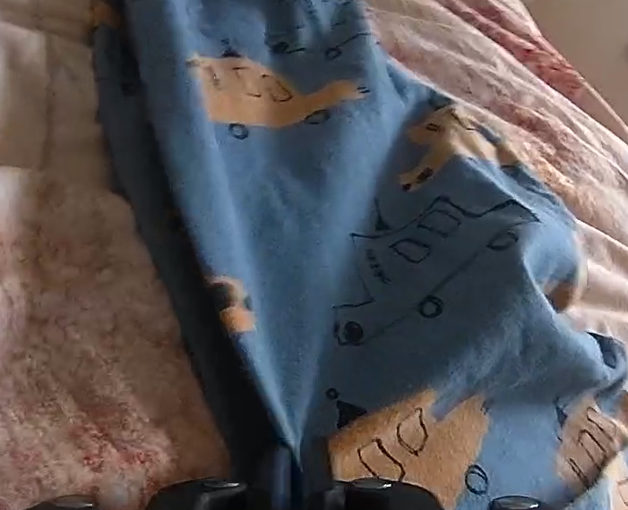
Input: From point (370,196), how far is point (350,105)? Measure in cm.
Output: Estimated: 4.5 centimetres.
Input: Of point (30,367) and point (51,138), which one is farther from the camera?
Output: The farther one is point (51,138).
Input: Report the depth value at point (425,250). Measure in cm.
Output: 23.1 centimetres or so.
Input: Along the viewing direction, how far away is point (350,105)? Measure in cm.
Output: It's roughly 27.0 centimetres from the lens.
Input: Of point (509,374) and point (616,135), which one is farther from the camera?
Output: Farther: point (616,135)
